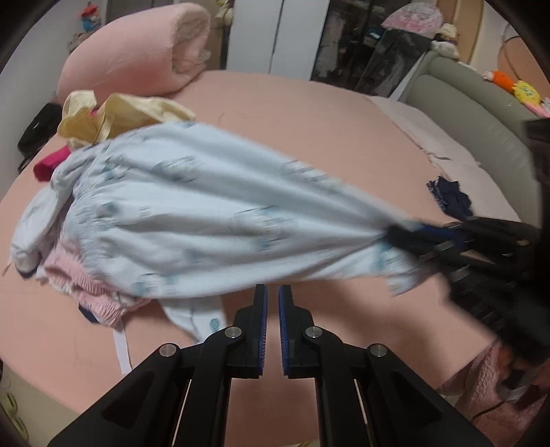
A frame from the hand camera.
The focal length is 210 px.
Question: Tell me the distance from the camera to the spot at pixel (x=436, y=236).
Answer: 10.4 cm

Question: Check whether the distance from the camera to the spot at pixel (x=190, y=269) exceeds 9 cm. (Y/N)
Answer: Y

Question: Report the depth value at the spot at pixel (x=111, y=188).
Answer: 15.1 cm

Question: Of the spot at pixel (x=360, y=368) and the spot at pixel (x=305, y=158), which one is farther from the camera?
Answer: the spot at pixel (x=305, y=158)

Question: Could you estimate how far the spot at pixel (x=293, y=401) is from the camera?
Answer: 17.2 cm

